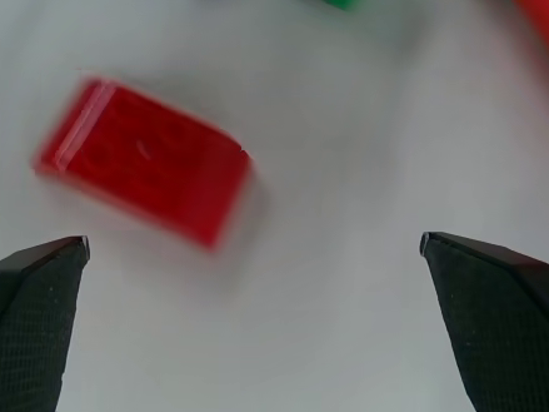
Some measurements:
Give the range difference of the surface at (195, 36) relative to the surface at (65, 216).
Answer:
2.8 cm.
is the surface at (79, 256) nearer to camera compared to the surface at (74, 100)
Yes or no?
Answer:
Yes.
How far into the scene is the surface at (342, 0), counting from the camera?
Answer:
18.8 cm.
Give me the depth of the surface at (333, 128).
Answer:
17.8 cm.
